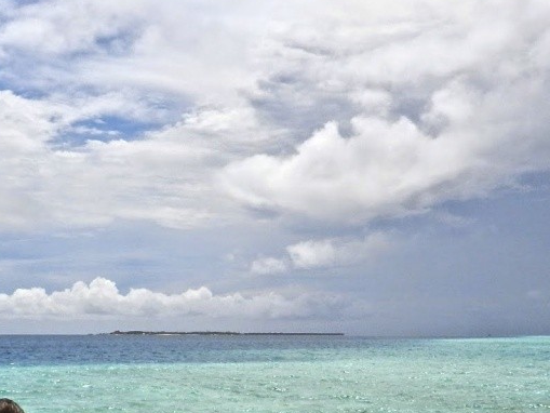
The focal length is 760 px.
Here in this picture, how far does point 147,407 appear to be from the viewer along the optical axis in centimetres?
2212

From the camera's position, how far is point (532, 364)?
49.9 metres

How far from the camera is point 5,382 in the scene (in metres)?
32.6

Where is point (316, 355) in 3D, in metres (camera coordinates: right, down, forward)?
(3.96, 14.57, 73.65)

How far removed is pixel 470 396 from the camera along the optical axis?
86.3 feet

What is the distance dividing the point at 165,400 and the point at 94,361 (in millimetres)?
34682

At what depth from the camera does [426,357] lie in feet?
220

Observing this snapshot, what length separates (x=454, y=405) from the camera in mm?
22916

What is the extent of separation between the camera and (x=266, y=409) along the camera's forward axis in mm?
21694

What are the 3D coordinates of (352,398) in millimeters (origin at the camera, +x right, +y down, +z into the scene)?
(2594, 6456, 25274)

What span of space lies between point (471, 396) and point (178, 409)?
35.0 feet

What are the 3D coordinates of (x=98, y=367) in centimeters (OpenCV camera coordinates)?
(-1146, 1047, 4818)

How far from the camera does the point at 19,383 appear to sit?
106ft

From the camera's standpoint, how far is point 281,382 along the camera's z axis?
112ft
